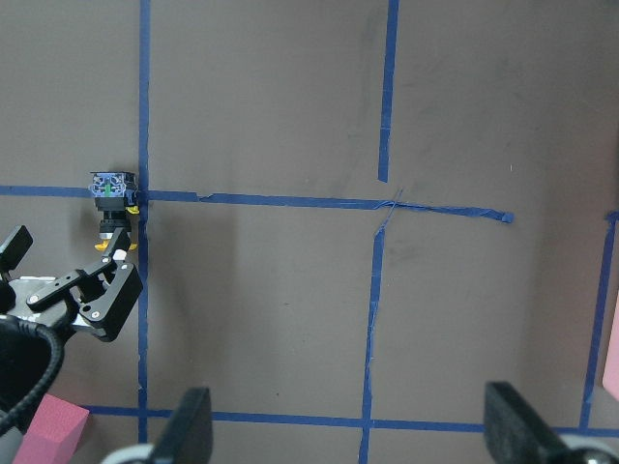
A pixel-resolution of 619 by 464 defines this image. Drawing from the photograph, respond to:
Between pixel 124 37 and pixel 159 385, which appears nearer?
pixel 124 37

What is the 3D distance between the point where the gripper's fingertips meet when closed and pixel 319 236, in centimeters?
30.2

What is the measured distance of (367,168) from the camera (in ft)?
1.47

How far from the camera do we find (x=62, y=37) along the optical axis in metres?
0.44

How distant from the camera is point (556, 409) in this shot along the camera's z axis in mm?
478

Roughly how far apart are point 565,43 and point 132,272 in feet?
1.51

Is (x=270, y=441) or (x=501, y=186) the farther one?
(x=270, y=441)

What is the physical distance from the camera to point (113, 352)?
474mm

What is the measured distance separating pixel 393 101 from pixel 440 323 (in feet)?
0.76

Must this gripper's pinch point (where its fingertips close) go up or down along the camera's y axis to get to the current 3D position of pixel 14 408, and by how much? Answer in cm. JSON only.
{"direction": "down", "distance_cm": 5.3}

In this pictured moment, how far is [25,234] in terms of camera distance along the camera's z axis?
16.42 inches

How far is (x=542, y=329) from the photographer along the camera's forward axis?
0.47 meters

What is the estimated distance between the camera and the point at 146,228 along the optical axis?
1.503 feet

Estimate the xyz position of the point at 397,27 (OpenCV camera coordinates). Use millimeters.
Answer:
(84, -198, 432)

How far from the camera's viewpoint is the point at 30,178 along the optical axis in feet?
1.49

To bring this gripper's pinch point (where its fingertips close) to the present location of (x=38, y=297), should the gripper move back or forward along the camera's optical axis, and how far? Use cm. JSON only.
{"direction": "forward", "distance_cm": 18.0}

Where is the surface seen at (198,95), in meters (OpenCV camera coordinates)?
(-0.110, -0.136, 0.441)

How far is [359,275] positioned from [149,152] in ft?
0.81

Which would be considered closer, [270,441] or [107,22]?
[107,22]

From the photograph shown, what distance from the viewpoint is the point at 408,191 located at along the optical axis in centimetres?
45.1

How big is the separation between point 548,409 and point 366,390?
0.20 metres

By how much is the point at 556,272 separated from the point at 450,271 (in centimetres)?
10.9

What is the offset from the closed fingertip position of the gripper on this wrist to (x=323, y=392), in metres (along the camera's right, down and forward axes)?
(0.001, 0.112, 0.317)

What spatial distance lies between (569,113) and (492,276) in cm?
17.7

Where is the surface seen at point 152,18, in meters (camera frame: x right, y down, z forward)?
(-0.153, -0.208, 0.434)
